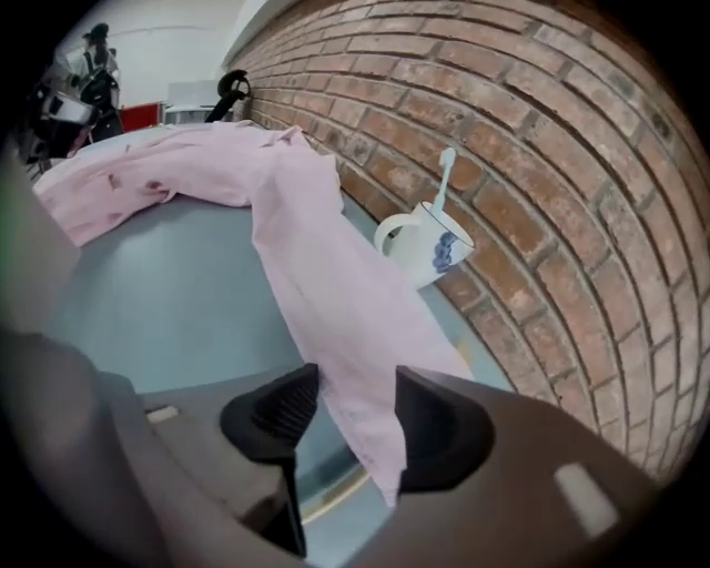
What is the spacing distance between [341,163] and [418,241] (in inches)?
11.24

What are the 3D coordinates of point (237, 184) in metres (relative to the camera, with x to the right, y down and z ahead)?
(-0.159, -0.132, 0.177)

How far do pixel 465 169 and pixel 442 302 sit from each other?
0.635 feet

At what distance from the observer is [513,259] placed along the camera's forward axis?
171 mm

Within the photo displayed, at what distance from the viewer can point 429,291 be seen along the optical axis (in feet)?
0.78

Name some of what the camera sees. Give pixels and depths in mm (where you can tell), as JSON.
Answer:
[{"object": "sleeve", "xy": [332, 298]}, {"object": "white spoon", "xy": [447, 164], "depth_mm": 165}, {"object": "mug", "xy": [427, 244], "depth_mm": 156}, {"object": "brick wall", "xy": [534, 145]}]

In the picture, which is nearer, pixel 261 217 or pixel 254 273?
pixel 254 273

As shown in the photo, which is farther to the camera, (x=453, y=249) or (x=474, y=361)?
(x=474, y=361)

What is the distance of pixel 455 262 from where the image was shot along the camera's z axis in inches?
6.34

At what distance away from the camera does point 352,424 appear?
0.10m

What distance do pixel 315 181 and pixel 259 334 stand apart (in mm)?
234

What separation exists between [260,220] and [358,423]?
229 millimetres

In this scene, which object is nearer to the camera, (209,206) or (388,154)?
(209,206)

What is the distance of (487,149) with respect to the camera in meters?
0.15

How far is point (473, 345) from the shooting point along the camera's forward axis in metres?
0.21

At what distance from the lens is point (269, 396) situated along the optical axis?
0.05m

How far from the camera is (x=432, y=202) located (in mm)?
225

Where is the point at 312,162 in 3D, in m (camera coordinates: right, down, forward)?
(-0.083, -0.223, 0.264)
